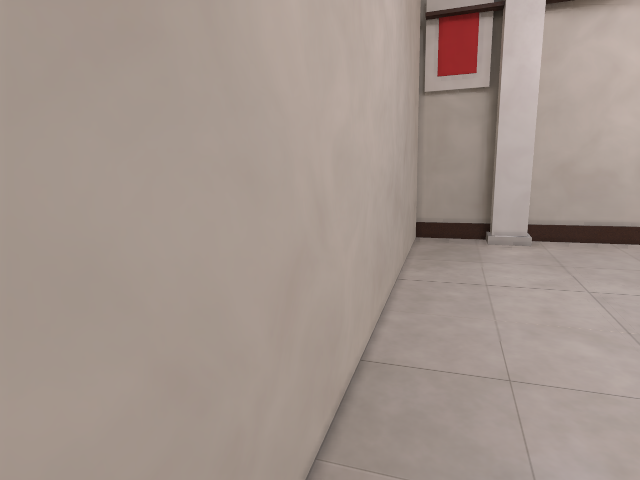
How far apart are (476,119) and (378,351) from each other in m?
2.470

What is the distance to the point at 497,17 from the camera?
3.007 metres

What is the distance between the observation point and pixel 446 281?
227.9 cm

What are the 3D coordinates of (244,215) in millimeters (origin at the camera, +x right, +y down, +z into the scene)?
(-115, -37, 591)

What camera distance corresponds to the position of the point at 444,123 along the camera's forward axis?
3.282m

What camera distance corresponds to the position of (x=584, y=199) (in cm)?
307.1

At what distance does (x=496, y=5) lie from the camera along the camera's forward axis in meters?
2.884

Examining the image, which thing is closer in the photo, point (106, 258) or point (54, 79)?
point (54, 79)

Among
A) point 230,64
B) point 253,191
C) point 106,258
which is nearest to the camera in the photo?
point 106,258

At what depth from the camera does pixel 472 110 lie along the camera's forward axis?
319.5 centimetres

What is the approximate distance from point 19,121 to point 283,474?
29.83 inches

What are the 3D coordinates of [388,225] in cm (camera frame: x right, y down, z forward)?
(34.8, -7.4, 196.4)

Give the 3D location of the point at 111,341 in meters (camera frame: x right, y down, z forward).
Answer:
(-0.197, 0.096, 0.365)

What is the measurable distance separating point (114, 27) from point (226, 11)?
0.704 feet

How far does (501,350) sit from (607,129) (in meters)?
2.437

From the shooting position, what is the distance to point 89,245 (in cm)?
33.9

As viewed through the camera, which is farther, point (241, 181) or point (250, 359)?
point (250, 359)

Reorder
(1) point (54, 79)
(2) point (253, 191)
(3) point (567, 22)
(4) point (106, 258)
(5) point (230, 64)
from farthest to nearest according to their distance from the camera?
1. (3) point (567, 22)
2. (2) point (253, 191)
3. (5) point (230, 64)
4. (4) point (106, 258)
5. (1) point (54, 79)

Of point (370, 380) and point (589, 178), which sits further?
point (589, 178)

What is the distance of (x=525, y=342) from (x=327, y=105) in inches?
47.87

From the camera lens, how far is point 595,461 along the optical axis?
3.047ft

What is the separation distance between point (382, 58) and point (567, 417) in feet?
4.740

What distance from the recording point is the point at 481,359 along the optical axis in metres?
1.405
